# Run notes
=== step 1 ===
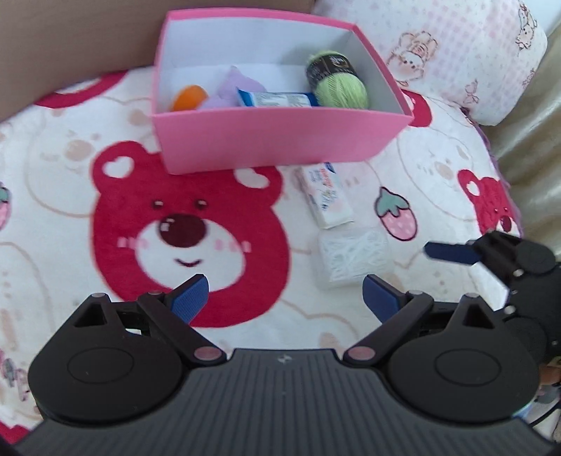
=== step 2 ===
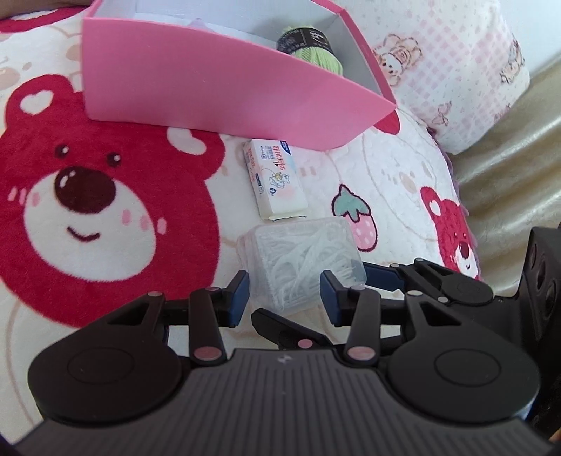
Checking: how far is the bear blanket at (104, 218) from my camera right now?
about 16.2 cm
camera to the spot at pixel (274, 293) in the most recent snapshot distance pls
about 15.1 cm
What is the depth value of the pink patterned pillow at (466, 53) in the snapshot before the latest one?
about 37.1 cm
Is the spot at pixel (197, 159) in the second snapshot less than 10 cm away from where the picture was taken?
no
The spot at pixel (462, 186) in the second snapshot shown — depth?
about 76.3 cm
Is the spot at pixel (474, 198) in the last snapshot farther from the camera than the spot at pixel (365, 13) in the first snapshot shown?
yes
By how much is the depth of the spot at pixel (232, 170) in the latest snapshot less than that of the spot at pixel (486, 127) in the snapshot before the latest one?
43.1 cm
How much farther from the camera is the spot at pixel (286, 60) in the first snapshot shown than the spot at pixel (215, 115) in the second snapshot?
17.0 cm
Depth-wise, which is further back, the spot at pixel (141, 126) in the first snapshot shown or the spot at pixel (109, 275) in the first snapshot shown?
the spot at pixel (141, 126) in the first snapshot shown
